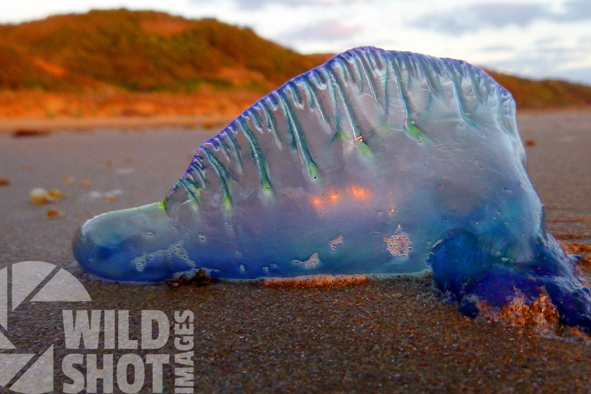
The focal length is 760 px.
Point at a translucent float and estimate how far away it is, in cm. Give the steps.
Pixel: (360, 193)
Opposite edges: (91, 220), (538, 197)
Size in the image = sqrt((538 - 91)**2 + (220 - 197)**2) = 448 px
True size ~ 6.2 cm
Depth = focal length * true size / size in the image = 760 * 6.2 / 448 = 10.5 cm
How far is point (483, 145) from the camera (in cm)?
10.6
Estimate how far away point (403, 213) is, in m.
0.10
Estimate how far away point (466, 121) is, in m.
0.11
